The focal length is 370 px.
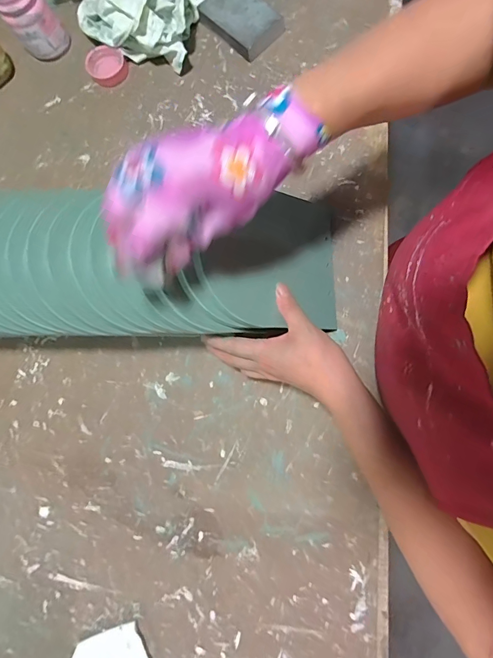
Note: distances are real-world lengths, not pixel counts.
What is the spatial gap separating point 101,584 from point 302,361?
1.053 feet

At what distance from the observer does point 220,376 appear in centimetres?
44.4

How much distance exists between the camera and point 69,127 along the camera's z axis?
0.497m

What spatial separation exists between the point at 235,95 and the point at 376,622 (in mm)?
627

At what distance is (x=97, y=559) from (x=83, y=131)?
0.509 meters

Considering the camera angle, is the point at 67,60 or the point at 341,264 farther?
the point at 67,60

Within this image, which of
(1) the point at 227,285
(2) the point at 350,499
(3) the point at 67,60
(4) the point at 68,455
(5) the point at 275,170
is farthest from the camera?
(3) the point at 67,60

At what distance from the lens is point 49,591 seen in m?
0.452

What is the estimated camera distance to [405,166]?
1.252 m

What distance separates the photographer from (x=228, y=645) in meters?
0.428

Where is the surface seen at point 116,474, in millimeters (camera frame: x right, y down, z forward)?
(-138, 153, 451)

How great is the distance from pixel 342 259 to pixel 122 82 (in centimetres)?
38.9

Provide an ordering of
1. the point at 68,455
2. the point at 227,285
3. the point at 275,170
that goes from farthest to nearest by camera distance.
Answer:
the point at 68,455 → the point at 227,285 → the point at 275,170

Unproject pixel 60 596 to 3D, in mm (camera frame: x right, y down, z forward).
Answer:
(-186, 269, 450)

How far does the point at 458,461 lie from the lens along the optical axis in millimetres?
209

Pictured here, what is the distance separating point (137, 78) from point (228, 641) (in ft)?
2.205

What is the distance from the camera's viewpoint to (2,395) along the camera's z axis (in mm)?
477

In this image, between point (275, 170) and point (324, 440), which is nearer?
point (275, 170)

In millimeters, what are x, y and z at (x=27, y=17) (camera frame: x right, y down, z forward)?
(-272, -390, 447)

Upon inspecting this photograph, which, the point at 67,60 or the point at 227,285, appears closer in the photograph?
the point at 227,285

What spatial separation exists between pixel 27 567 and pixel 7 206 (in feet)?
1.229

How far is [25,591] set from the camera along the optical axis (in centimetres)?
45.5

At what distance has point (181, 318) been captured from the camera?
1.132 feet
